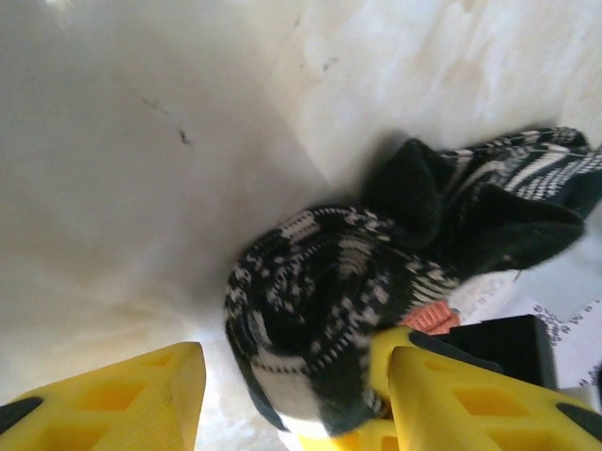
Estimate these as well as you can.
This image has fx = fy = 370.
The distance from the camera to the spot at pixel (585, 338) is 69 cm.
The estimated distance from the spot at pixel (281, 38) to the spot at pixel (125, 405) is 7 cm.
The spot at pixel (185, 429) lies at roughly 8 cm from the camera.
